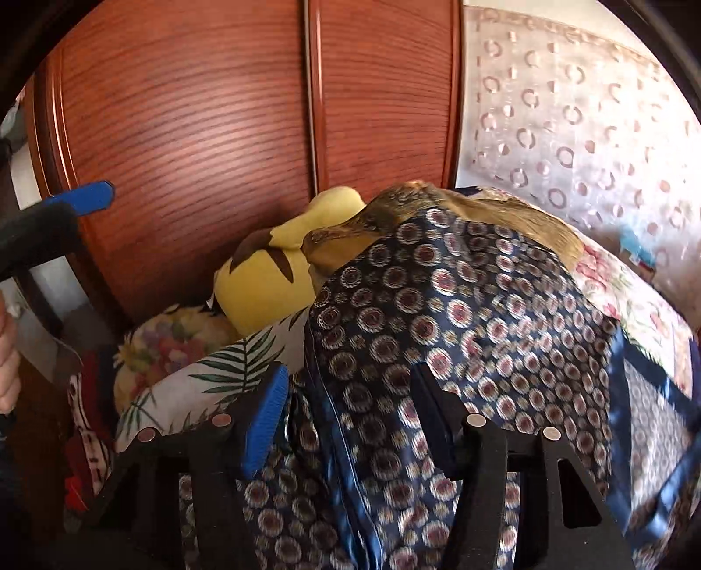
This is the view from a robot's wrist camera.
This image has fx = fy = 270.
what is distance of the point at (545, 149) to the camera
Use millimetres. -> 1225 mm.
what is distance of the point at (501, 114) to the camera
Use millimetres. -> 1333 mm.
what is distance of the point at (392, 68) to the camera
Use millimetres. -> 602 mm.
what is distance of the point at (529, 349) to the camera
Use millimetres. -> 151 mm.
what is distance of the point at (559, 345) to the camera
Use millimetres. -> 158 mm.
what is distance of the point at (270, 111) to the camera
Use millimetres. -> 512 mm.
